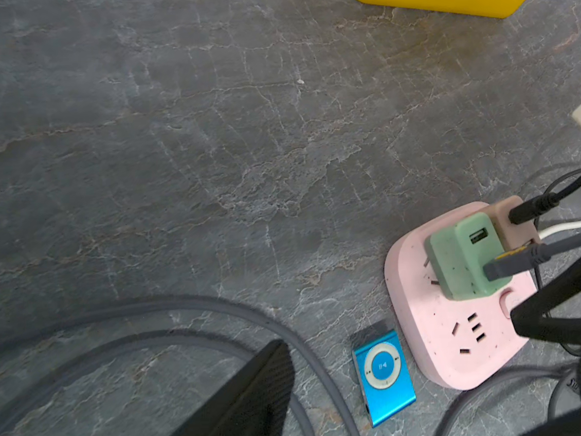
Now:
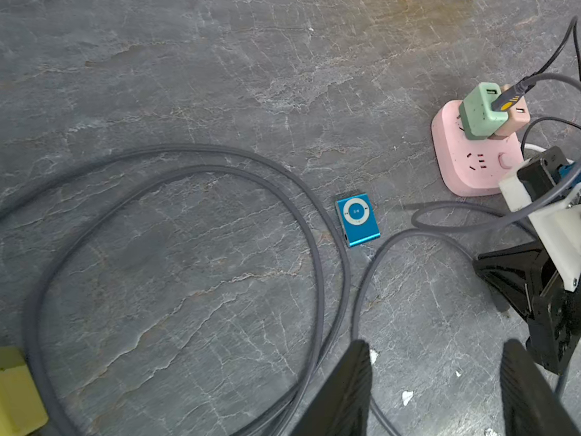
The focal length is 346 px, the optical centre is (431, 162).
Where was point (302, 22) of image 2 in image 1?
[288, 73]
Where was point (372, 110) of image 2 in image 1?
[388, 194]
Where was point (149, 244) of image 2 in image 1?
out of view
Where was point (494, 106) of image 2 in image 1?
moved
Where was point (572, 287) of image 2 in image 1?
out of view
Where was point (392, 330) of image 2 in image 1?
out of view
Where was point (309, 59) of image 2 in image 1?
[299, 128]
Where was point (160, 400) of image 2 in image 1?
out of view
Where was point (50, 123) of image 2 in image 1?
out of view
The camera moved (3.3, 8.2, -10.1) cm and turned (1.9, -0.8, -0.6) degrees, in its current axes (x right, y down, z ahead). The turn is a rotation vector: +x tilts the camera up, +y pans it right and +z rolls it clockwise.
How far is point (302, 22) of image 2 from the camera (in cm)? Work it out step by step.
In image 1: (288, 73)
Lens distortion: small, but non-square pixels can throw off triangulation
Depth by eye: about 36.2 cm
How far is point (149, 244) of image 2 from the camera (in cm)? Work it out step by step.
In image 1: out of view, so can't triangulate
Depth by eye: about 23.6 cm
